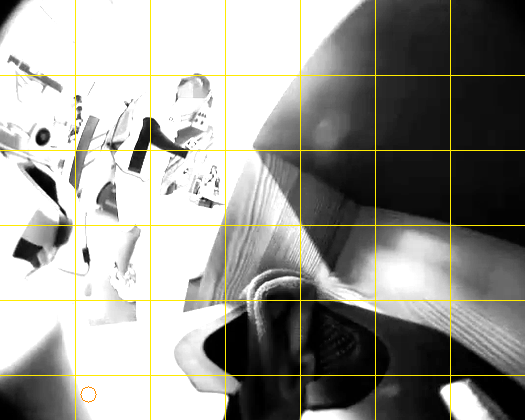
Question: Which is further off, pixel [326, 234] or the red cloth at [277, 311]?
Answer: pixel [326, 234]

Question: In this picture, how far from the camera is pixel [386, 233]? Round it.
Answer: approx. 11 cm

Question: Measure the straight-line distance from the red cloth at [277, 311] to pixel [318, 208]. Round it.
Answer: approx. 10 cm

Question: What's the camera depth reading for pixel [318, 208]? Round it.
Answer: approx. 13 cm

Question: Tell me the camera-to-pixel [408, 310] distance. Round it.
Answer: approx. 6 cm

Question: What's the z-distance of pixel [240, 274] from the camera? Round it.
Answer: approx. 13 cm

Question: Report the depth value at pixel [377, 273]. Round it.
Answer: approx. 10 cm

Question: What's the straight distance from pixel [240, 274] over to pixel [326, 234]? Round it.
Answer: approx. 9 cm

